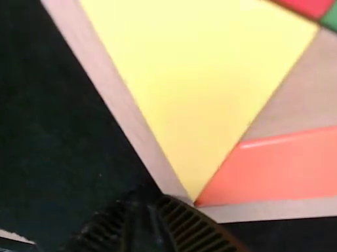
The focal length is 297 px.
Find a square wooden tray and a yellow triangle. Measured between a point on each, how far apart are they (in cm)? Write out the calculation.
Square wooden tray: pixel (105, 85), depth ≈ 9.3 cm
Yellow triangle: pixel (190, 72), depth ≈ 8.4 cm
Difference across the image ≈ 2.6 cm
Depth difference = 9.3 - 8.4 = 0.9 cm
Straight-line distance = √(difference across the image² + depth difference²) = √(2.6² + 0.9²) = 2.8 cm
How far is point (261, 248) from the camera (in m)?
0.126
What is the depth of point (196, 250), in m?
0.092
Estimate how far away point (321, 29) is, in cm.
7.1
